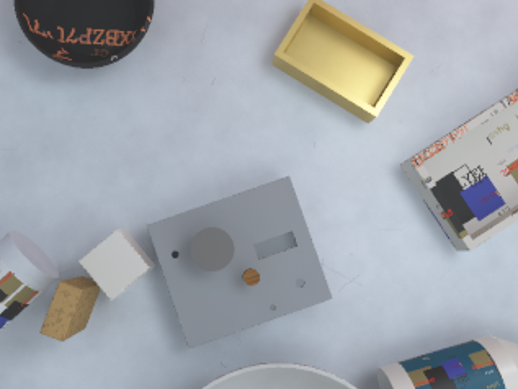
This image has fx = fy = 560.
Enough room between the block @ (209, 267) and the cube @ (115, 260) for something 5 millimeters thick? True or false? true
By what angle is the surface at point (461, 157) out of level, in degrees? 0
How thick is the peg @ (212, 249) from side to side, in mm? 35
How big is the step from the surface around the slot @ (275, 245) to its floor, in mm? 7
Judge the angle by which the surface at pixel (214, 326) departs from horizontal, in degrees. 0
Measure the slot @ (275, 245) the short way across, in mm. 13
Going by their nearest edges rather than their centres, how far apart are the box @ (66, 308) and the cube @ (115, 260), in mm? 5
